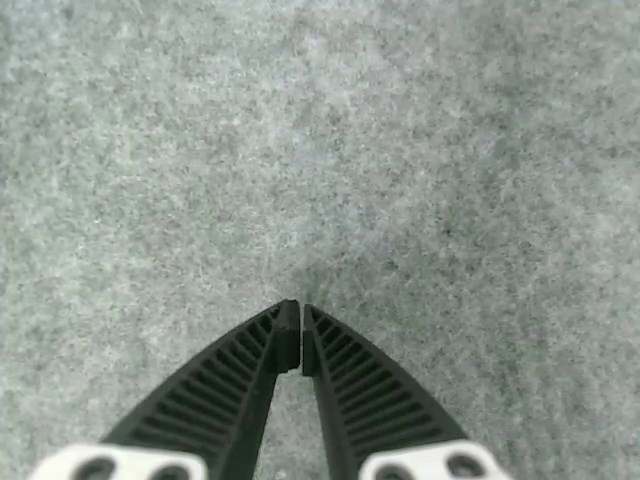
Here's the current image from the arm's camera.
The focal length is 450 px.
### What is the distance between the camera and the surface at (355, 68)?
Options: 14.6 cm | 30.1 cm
14.6 cm

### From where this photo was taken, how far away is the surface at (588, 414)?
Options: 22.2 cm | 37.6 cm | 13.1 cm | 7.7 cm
13.1 cm

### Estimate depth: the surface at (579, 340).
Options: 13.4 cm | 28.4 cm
13.4 cm

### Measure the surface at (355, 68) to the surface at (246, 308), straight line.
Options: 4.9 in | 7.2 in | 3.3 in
3.3 in

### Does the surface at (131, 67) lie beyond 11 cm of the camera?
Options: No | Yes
Yes

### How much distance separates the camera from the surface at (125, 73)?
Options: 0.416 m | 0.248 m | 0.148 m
0.148 m

